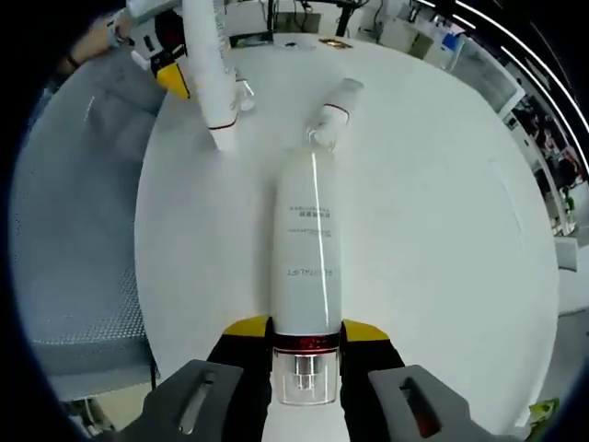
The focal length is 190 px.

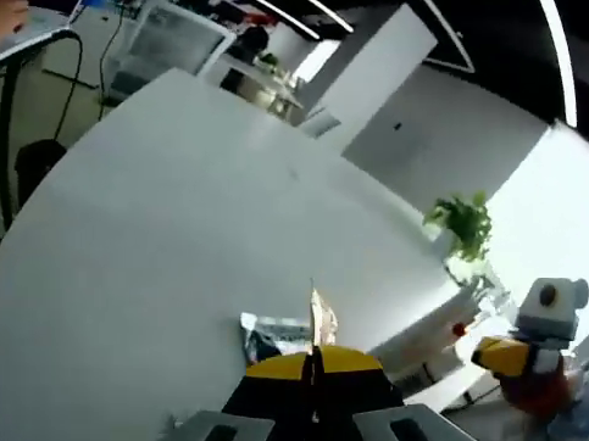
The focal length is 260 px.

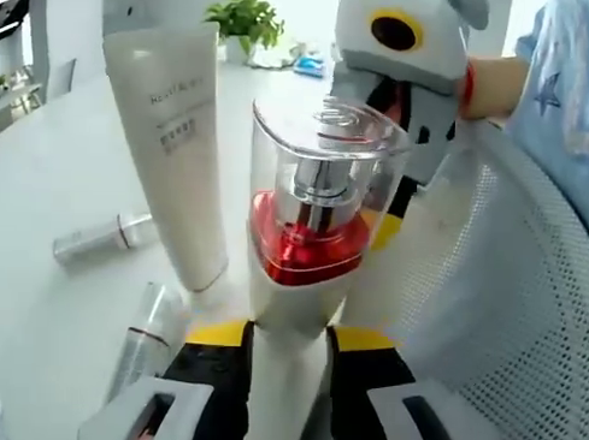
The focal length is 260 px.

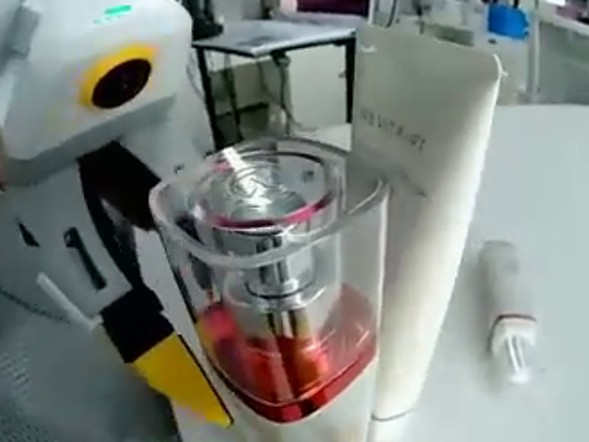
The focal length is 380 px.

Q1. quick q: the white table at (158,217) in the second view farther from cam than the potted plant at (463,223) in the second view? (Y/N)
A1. N

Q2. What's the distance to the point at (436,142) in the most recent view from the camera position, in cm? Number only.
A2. 8.4

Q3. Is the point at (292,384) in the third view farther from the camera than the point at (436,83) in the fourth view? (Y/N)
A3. Y

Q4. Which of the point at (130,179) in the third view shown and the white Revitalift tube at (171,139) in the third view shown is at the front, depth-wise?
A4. white Revitalift tube at (171,139) in the third view shown

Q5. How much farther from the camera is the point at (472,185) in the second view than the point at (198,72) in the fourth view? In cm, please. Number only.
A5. 68.9

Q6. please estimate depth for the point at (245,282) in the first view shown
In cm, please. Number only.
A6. 13.2

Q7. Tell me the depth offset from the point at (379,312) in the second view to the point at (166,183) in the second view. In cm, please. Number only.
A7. -8.1

